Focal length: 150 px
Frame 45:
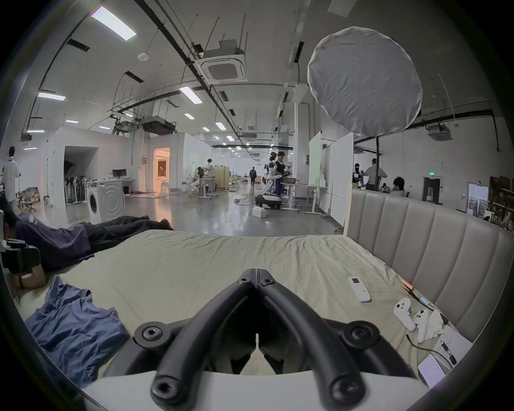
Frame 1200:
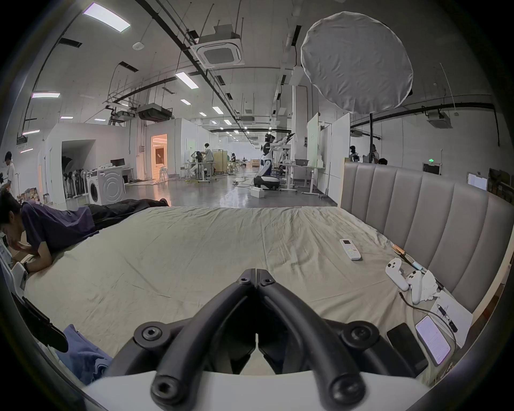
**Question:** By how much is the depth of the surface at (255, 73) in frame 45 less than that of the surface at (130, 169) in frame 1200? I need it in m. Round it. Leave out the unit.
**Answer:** 1.2

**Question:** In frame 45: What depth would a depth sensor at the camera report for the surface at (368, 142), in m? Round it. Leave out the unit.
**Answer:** 7.2

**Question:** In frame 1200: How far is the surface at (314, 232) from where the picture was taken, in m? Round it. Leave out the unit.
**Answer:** 0.7

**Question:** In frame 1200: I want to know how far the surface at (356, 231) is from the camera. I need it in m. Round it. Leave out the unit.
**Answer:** 0.7

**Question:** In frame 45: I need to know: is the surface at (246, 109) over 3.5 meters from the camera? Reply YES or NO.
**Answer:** YES

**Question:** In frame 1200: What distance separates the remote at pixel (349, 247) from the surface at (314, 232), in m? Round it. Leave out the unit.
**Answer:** 0.2

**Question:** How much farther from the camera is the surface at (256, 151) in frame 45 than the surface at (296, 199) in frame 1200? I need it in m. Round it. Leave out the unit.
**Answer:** 4.0

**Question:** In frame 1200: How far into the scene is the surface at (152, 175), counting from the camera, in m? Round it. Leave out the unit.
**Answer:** 6.3

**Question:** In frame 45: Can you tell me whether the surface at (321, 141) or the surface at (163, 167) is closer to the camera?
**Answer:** surface at (321, 141)

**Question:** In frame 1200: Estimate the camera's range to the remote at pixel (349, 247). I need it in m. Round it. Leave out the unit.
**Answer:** 0.5

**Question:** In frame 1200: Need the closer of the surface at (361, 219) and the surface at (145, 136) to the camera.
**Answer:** surface at (361, 219)

